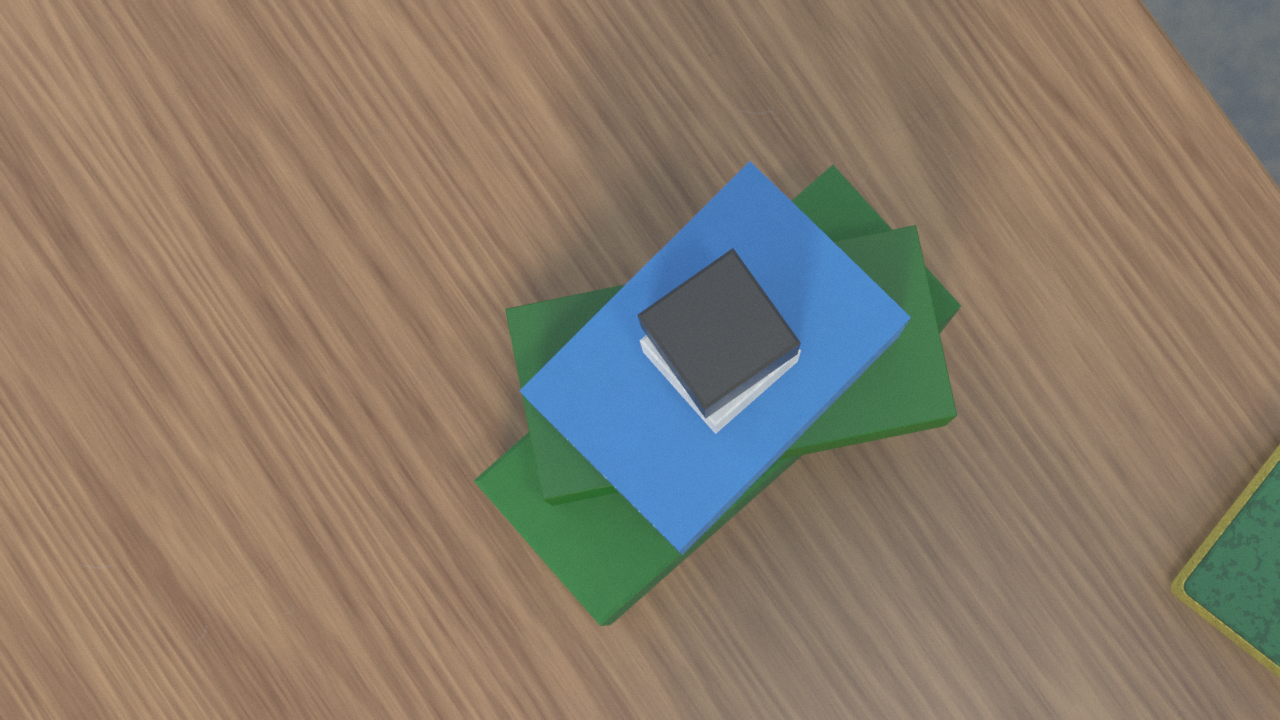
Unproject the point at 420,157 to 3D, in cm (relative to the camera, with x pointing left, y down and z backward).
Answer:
(7.6, -7.0, -84.9)

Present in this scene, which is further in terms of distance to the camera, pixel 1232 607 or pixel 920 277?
pixel 1232 607

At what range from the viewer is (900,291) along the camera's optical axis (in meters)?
0.722

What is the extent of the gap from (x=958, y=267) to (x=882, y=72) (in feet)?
0.237

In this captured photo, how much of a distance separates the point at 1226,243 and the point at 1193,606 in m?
0.124

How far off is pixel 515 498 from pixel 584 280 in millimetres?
110

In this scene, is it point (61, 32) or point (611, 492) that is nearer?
point (611, 492)

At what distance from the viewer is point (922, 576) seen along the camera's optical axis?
32.63 inches

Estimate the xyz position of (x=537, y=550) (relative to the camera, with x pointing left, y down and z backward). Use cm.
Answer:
(3.2, 5.9, -75.9)

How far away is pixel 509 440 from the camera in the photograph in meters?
0.838

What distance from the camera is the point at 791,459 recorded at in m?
0.782

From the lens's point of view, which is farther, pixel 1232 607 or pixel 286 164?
pixel 286 164

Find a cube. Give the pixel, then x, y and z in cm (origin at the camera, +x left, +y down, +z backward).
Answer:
[719, 333], at (-2.0, -0.7, -61.4)

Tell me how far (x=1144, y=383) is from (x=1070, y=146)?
8.5 cm

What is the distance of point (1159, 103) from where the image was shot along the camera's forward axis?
33.17 inches

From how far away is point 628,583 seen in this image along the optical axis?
2.482ft

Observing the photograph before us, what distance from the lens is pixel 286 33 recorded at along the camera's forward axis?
0.855 m

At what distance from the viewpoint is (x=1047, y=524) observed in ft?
2.720
